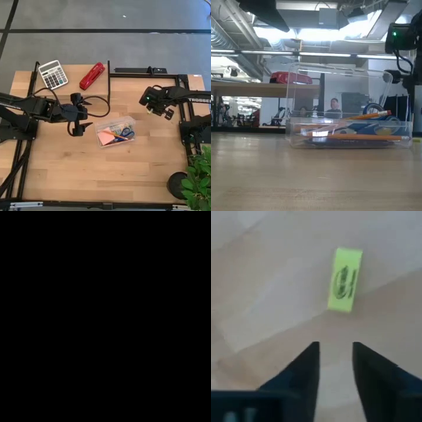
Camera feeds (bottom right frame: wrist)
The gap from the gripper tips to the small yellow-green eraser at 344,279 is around 0.075 metres.
